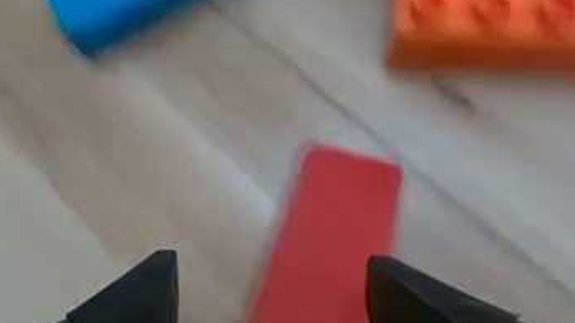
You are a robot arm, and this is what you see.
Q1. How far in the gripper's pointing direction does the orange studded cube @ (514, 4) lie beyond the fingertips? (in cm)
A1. 5.6

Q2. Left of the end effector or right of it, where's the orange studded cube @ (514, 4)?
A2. right

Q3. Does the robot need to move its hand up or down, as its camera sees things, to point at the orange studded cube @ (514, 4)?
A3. up

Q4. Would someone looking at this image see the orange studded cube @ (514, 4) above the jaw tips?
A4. yes

